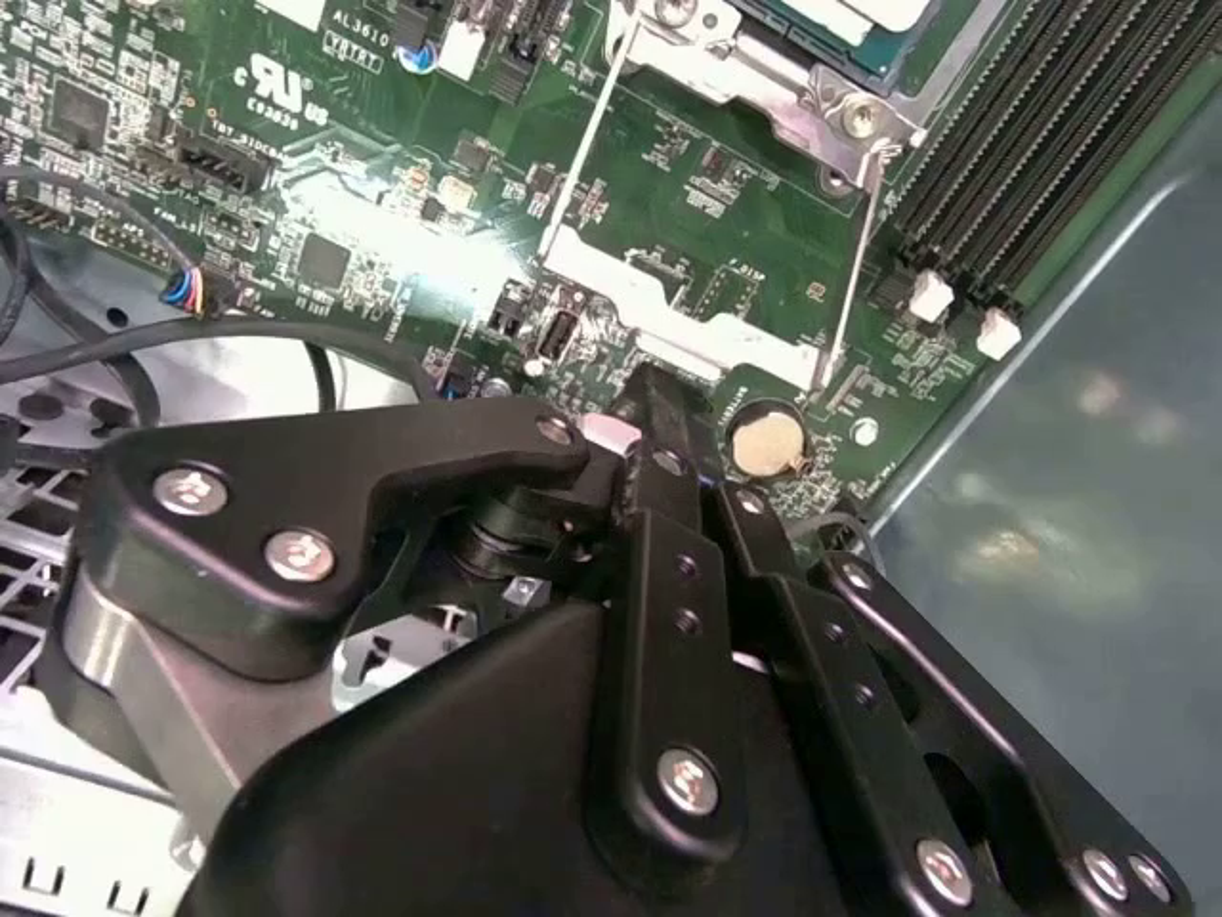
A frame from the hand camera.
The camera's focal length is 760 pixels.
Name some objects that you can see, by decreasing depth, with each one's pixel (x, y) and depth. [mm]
1. black cable: [818, 522]; 220 mm
2. black cable: [319, 360]; 201 mm
3. black cable: [46, 457]; 200 mm
4. black cable: [128, 371]; 187 mm
5. black cable: [367, 348]; 186 mm
6. black cable: [83, 188]; 174 mm
7. green motherboard: [316, 167]; 173 mm
8. black memory slot: [970, 130]; 168 mm
9. black memory slot: [1039, 123]; 167 mm
10. black memory slot: [1137, 119]; 167 mm
11. black memory slot: [1127, 67]; 162 mm

